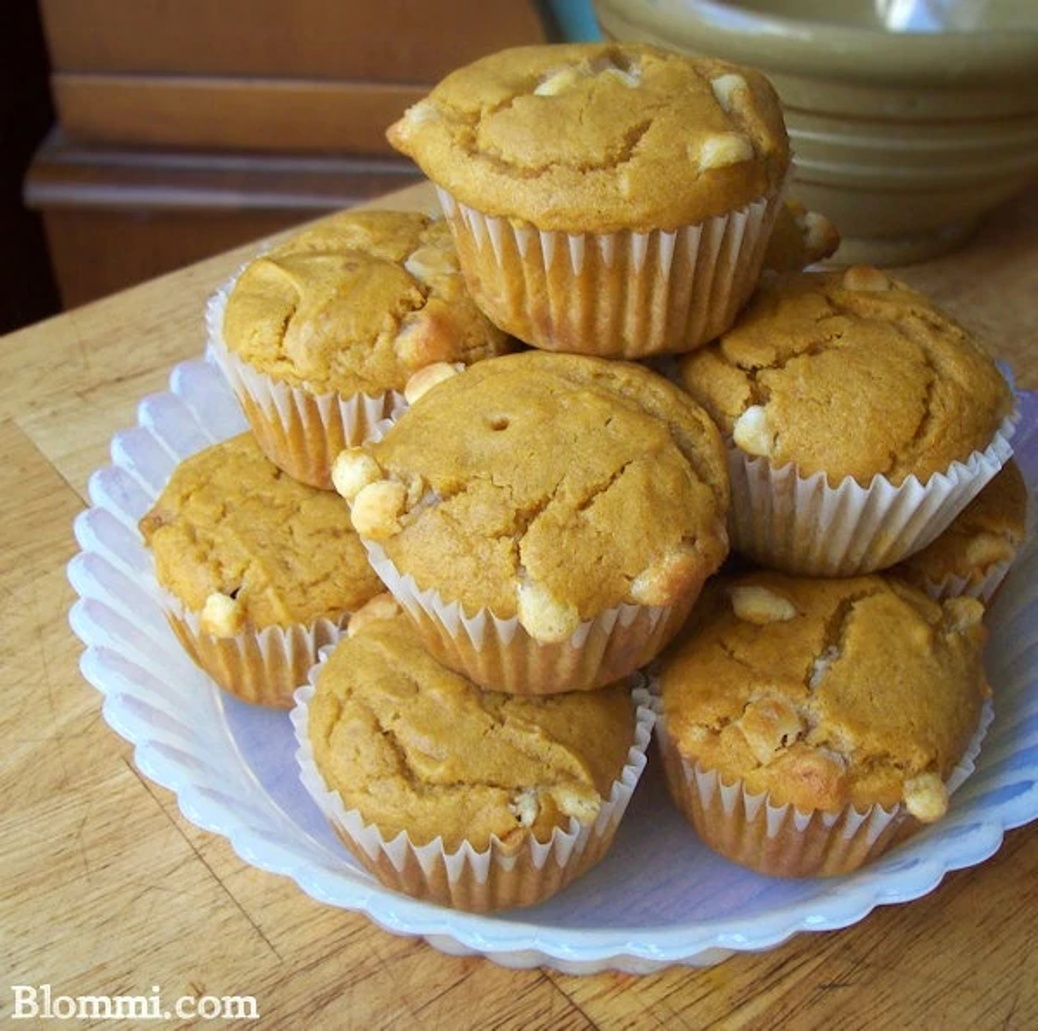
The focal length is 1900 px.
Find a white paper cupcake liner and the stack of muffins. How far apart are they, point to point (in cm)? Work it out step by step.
White paper cupcake liner: pixel (467, 862), depth ≈ 35.3 cm
Stack of muffins: pixel (599, 493), depth ≈ 35.3 cm
Offset across the image ≈ 7.3 cm
Depth offset = 35.3 − 35.3 = 0.0 cm
Distance = √(offset across the image² + depth offset²) = √(7.3² + 0.0²) = 7.3 cm
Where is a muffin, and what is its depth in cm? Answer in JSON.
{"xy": [606, 189], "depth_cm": 36.0}
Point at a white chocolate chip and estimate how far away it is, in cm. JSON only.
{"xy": [665, 578], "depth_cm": 34.5}
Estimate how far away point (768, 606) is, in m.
0.382
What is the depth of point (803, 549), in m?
0.393
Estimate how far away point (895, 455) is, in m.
0.378
